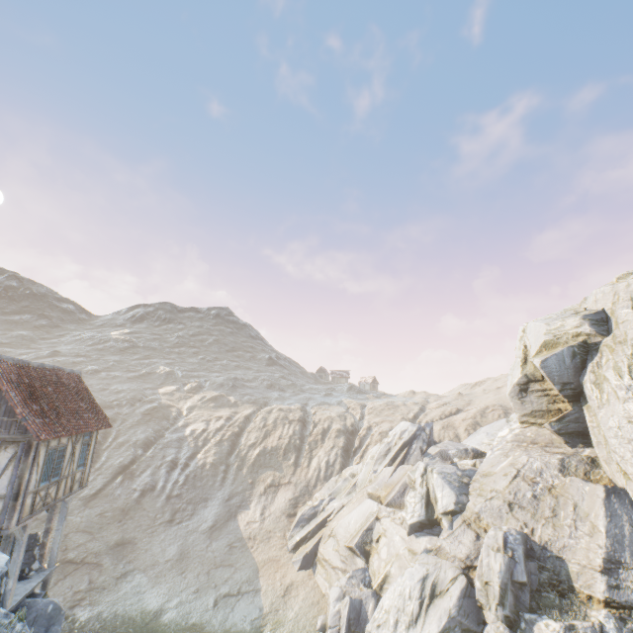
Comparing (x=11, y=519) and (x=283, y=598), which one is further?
(x=283, y=598)

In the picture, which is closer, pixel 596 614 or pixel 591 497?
pixel 596 614

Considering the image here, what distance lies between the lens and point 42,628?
13.0 metres

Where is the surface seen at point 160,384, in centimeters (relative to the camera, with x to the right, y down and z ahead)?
(-3221, 1401, 6544)

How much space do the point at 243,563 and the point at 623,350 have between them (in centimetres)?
3090

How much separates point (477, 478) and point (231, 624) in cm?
1923

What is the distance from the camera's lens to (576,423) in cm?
2034

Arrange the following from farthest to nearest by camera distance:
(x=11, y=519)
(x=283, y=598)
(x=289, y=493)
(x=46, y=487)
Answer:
1. (x=289, y=493)
2. (x=283, y=598)
3. (x=46, y=487)
4. (x=11, y=519)

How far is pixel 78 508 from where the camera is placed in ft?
99.2

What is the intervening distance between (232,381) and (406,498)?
5307 centimetres

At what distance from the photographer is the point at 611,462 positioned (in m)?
17.1

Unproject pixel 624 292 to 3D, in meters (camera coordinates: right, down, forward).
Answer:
(18.85, -1.48, 19.36)

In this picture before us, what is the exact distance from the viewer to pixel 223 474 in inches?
1490

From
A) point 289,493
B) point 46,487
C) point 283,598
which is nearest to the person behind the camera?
point 46,487

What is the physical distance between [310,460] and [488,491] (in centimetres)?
2431

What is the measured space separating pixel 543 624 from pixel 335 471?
25.6m

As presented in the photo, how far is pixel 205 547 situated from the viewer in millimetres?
27938

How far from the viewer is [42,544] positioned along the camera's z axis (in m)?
14.8

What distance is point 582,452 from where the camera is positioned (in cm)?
1939

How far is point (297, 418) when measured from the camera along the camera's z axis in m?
51.2

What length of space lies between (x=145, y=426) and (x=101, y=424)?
32.9 meters

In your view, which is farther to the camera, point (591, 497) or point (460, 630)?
point (591, 497)

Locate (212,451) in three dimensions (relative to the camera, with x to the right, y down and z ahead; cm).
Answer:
(-1364, 1765, 4138)
